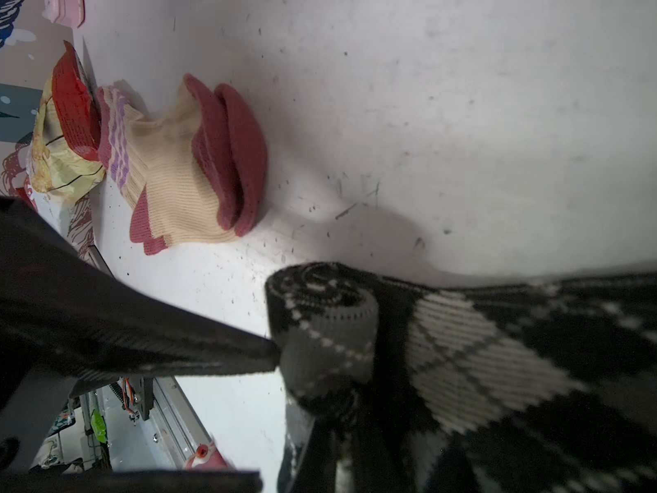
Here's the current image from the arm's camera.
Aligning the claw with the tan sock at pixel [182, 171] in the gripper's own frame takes 10.4 centimeters to the left and 4.5 centimeters up.
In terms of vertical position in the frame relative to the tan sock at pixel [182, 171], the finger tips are further down.
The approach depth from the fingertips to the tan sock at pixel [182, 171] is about 12.0 centimeters.
